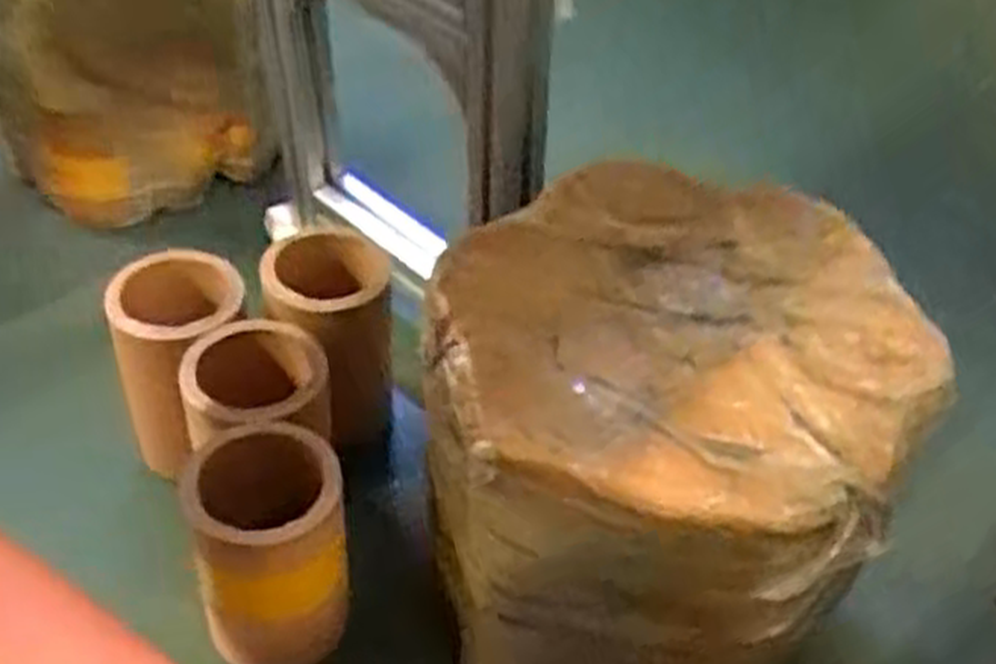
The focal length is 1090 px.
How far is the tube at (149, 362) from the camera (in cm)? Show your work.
Edges: (224, 257), (144, 462)
True span ≈ 16.5 cm
Span in pixels = √((224 − 144)² + (462 − 257)²) = 220 px
Depth = focal length × true span / span in pixels = 1090 × 16.5 / 220 = 81.8 cm
